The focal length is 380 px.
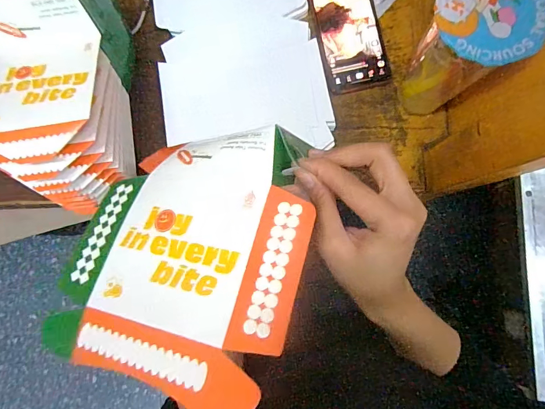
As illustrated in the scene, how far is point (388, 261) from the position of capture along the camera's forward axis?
0.26m

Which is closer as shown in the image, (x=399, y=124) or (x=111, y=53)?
(x=111, y=53)

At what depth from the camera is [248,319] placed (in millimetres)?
222

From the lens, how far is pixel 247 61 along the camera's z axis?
0.48 metres

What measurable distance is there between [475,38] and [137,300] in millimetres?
321

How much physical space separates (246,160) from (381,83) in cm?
28.4

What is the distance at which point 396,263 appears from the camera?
0.878ft

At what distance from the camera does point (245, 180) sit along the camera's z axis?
26.2 cm

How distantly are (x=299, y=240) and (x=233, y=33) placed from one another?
1.149ft

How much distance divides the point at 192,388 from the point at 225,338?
1.29 inches

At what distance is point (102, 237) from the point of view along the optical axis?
28.4 centimetres

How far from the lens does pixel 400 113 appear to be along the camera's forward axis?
18.56 inches

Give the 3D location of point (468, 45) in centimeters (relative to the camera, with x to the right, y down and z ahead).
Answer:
(15.5, -12.5, 29.5)

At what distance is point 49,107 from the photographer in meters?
0.34

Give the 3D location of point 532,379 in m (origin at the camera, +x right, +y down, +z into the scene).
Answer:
(0.320, 0.215, 0.459)

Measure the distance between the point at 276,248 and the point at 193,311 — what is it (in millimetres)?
65

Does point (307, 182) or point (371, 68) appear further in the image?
point (371, 68)

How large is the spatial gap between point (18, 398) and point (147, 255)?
54.42 inches

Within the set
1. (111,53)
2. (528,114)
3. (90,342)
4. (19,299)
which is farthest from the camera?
(19,299)

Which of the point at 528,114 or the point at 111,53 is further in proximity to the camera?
the point at 111,53

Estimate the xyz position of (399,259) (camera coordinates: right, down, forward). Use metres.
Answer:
(0.090, 0.039, 0.265)

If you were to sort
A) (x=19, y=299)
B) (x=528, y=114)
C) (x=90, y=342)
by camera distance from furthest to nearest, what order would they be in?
1. (x=19, y=299)
2. (x=528, y=114)
3. (x=90, y=342)

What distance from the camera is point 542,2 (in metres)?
0.29
